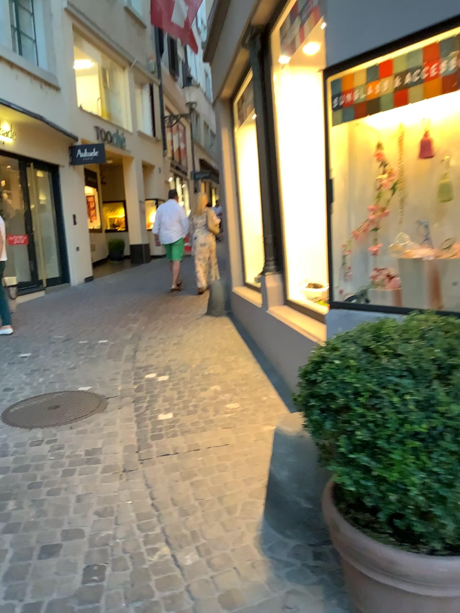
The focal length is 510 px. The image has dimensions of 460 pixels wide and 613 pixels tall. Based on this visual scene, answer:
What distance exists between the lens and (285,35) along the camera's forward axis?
3.87 meters

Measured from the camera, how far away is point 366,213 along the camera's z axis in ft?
7.05

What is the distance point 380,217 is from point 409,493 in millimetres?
1247

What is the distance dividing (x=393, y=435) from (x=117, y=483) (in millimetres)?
1838

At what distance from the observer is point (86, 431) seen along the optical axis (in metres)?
3.28

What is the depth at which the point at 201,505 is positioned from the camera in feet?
7.80

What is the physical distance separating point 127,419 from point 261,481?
1240mm

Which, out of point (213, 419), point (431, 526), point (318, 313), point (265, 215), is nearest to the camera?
point (431, 526)

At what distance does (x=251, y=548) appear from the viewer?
6.70 ft

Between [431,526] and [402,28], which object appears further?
[402,28]

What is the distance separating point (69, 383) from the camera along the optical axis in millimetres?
4207

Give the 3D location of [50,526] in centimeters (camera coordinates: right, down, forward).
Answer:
(-79, 101, 226)

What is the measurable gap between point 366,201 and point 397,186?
160 mm

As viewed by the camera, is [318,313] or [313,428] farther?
[318,313]

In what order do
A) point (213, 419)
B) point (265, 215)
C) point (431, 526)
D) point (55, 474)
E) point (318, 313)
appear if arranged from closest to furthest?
point (431, 526)
point (55, 474)
point (213, 419)
point (318, 313)
point (265, 215)

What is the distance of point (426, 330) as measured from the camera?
1462 millimetres

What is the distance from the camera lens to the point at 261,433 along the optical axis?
3102 millimetres

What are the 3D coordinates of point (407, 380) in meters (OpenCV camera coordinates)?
(0.43, 0.20, 1.24)

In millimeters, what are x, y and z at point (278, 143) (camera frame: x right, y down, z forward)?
(409, -1305, 4254)

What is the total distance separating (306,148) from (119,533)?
327cm

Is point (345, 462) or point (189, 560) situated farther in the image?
point (189, 560)

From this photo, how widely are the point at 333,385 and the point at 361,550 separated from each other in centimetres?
45

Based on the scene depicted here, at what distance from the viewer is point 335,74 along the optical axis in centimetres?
204
